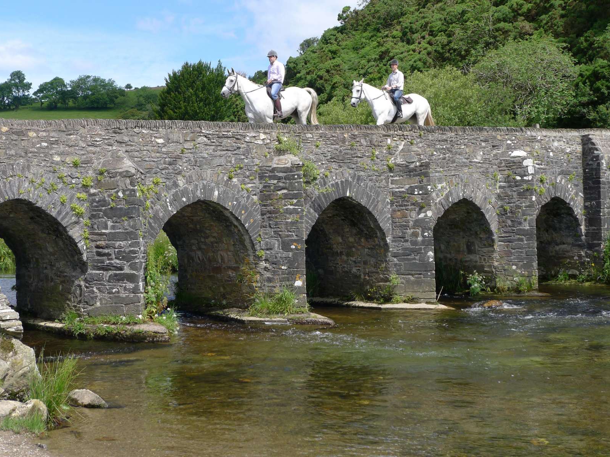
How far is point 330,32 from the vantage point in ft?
134

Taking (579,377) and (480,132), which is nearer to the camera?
(579,377)

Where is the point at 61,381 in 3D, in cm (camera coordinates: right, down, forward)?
(-233, 146, 705)

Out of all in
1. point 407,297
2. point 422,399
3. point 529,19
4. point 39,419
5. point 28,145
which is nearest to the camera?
point 39,419

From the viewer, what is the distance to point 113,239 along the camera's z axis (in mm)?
11504

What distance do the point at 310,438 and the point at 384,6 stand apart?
3674cm

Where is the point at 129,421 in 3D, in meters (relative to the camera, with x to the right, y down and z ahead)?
(-1.67, 1.83, 6.98)

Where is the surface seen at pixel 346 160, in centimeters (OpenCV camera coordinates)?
(80, -132, 1433)

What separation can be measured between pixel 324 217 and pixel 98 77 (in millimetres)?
52609

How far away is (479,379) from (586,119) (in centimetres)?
2060

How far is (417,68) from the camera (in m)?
33.5

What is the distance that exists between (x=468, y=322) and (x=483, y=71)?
16.3 metres

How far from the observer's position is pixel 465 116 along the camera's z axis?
2428cm

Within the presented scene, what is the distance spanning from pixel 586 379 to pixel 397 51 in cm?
2870

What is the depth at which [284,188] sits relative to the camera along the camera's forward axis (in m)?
13.1

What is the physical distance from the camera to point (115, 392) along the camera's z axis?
812 cm

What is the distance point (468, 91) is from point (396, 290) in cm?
1191

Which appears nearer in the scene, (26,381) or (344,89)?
(26,381)

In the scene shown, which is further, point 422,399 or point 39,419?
point 422,399

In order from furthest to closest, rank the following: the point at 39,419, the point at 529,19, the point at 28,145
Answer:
the point at 529,19
the point at 28,145
the point at 39,419

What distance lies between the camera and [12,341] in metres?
7.22

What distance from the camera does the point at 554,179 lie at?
17.7 meters

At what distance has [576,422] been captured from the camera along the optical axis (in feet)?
22.5
